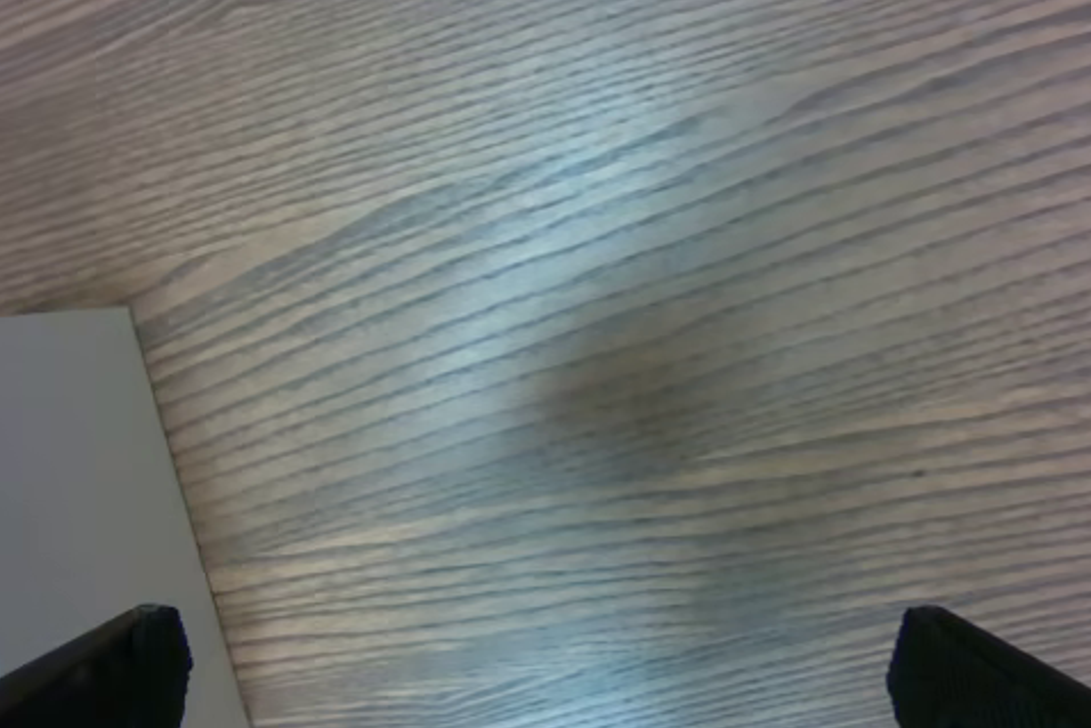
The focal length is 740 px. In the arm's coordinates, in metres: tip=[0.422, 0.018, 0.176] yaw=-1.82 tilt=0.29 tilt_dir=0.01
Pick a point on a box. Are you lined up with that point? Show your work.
Box: at (19, 395)
Going straight down, the gripper lands at: (568, 400)
Offset right in the image ≈ -0.167 m
Offset up in the image ≈ 0.010 m
Image right, in the arm's axes = (cos(yaw), sin(yaw)) = (cos(-1.82), sin(-1.82)) = (-0.247, -0.969)
Image up, in the arm's axes = (-sin(yaw), cos(yaw)) = (0.969, -0.247)
Move = offset right × image right + offset up × image up = -0.167 × (-0.247, -0.969) + 0.010 × (0.969, -0.247) = (0.051, 0.159) m
Target = tip + move = (0.422, 0.018) + (0.051, 0.159) = (0.473, 0.177) m
Length of the move = √(0.051² + 0.159²) = 0.167 m
Lined up (within 0.02 m)? 0.167 ≥ 0.02, so no
